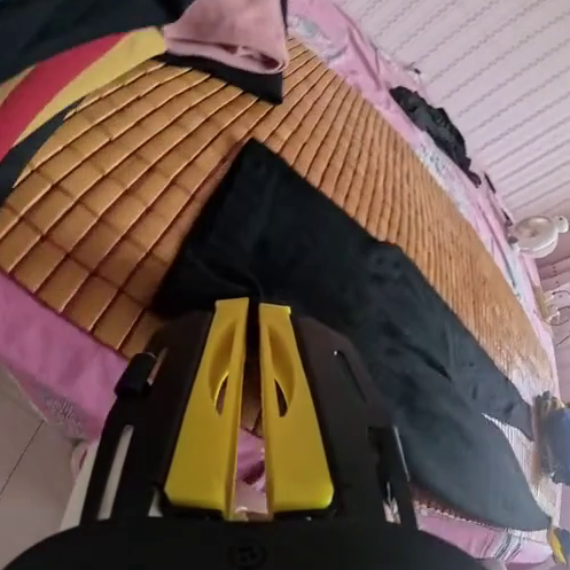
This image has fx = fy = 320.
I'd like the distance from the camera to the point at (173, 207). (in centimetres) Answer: 29.3 centimetres
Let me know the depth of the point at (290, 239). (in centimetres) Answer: 36.5 centimetres
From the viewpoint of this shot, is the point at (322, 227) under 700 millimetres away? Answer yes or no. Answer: yes
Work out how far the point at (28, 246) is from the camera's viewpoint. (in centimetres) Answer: 19.7 centimetres
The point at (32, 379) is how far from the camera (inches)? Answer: 7.8 inches
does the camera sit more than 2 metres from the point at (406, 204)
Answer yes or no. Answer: no
